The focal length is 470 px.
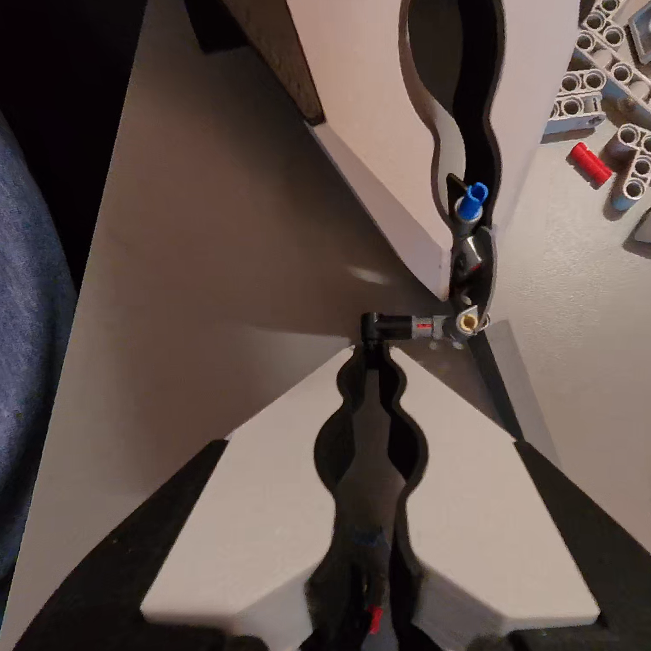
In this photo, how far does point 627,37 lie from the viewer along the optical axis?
0.169 meters

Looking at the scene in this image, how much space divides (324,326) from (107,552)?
0.100 m

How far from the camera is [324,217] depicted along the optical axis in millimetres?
167

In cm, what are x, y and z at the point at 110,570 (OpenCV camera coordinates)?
(-3.1, 3.6, 6.7)

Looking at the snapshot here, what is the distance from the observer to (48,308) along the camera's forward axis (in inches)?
8.03

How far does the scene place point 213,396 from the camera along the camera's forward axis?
158 millimetres

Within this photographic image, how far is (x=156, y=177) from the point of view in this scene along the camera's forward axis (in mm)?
176

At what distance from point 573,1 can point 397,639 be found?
17.2cm

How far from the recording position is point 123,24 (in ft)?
0.955

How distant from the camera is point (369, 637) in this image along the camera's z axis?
0.136 metres

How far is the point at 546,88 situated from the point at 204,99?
0.115 meters

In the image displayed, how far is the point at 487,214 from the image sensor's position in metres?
0.125

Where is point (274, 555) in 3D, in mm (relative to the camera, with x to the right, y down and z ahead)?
(-8, 35, 68)

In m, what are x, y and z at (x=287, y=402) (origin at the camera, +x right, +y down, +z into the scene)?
(-0.008, 0.018, 0.105)

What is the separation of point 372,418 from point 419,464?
0.206 ft

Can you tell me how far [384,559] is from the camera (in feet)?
0.456
